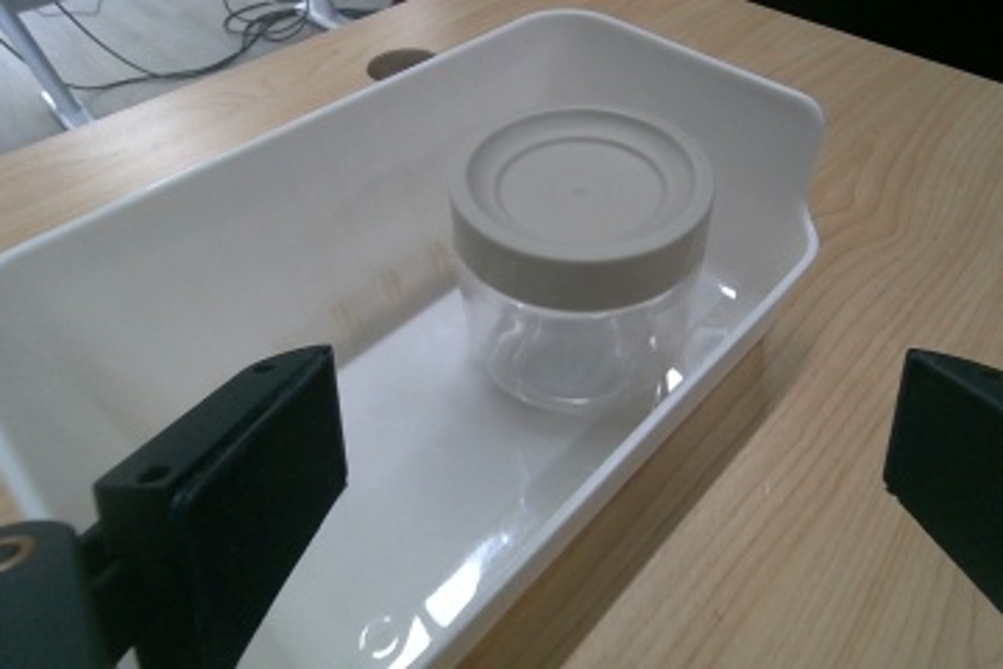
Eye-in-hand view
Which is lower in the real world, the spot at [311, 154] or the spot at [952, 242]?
The spot at [952, 242].

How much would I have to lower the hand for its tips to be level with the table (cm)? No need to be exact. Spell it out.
Eleven centimetres.

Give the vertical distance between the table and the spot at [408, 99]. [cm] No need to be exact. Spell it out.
Nine centimetres.

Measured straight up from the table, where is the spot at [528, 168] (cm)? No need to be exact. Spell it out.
Nine centimetres.

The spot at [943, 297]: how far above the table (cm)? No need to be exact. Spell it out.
Zero centimetres.

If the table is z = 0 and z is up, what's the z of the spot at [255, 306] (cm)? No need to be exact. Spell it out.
Four centimetres.

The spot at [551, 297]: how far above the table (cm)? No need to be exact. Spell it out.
Eight centimetres.

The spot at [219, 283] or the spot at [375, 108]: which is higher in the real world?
The spot at [375, 108].

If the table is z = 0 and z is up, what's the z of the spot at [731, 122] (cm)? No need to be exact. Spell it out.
Eight centimetres.

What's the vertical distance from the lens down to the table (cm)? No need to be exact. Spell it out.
Twenty centimetres.

